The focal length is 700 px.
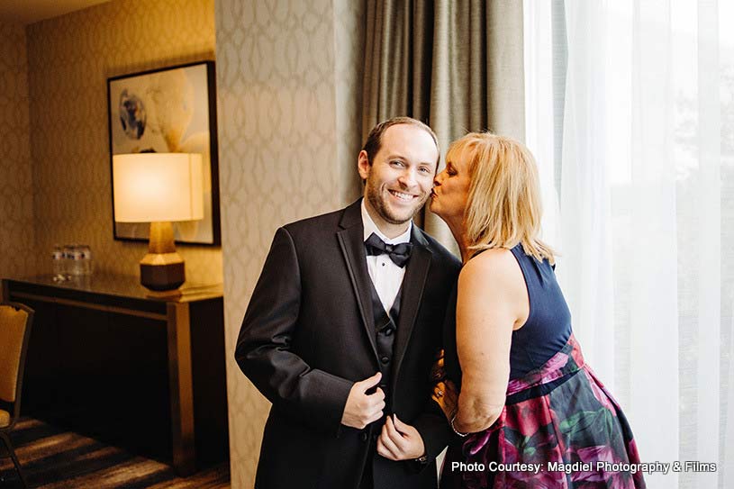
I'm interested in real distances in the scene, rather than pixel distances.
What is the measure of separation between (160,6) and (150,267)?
1.79m

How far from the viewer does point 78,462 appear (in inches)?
155

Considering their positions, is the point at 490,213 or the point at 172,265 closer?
the point at 490,213

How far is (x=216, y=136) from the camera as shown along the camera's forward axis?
13.7 ft

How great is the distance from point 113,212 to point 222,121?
189 cm

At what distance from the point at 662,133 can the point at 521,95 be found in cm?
50

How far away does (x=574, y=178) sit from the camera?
2.44 m

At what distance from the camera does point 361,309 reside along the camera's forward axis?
1.80m

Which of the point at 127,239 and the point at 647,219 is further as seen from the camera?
the point at 127,239

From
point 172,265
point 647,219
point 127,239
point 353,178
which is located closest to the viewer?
point 647,219

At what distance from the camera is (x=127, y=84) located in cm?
465

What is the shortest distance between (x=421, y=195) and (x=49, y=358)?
3.60 m

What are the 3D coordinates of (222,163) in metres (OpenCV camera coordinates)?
(-0.68, -0.38, 3.29)

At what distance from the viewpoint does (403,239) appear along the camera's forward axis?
1935 mm

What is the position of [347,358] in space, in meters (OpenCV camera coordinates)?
(-0.05, 0.30, 1.82)

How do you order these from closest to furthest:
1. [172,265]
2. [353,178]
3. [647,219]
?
[647,219] < [353,178] < [172,265]

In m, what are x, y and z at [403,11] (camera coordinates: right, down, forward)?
(0.14, -0.92, 2.77)

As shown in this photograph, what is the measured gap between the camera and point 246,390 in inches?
127

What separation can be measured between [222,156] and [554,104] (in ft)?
5.11

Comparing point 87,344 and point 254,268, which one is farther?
point 87,344

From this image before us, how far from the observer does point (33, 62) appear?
17.9 ft

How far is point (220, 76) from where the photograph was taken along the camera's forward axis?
3250 millimetres

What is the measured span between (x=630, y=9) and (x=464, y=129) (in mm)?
697
